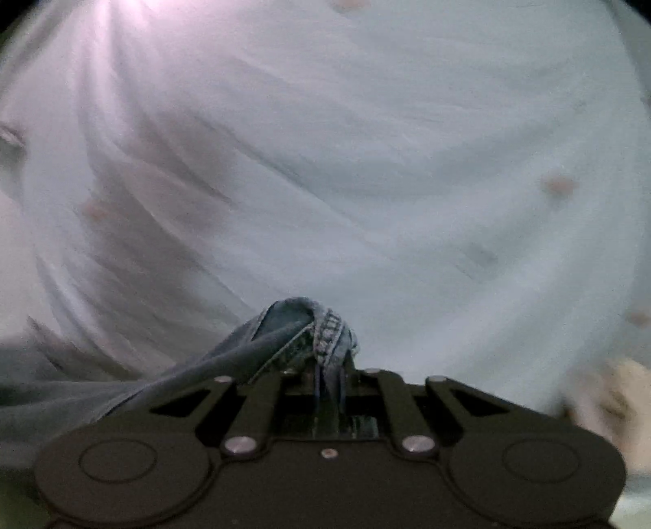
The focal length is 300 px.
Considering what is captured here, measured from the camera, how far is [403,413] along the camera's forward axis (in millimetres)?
67

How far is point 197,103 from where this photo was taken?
36.4cm

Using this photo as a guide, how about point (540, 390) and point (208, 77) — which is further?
point (540, 390)

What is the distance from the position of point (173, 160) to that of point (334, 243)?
0.28 metres

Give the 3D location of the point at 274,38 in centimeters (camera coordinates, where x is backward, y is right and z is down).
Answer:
(-32.6, -8.1, -34.8)

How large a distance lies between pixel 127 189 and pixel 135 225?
0.07m

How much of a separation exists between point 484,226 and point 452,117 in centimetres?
17.1

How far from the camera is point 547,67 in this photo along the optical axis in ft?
1.22

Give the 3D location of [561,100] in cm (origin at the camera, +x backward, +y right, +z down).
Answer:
(-38.5, 45.2, -35.7)

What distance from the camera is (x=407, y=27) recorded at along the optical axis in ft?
1.04

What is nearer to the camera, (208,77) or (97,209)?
(208,77)

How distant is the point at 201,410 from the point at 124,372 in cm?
59.5

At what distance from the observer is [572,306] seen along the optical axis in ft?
1.42

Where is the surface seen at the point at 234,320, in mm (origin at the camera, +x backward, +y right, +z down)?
(-446, -147, 59)

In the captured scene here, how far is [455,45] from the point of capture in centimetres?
33.3

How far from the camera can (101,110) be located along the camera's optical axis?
387mm

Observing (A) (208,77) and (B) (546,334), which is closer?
(A) (208,77)

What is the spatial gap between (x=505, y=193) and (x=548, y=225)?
0.11m

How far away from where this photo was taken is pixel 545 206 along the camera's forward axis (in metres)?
0.41

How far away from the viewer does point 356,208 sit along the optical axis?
0.41 meters

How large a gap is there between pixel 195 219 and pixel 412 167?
12.87 inches
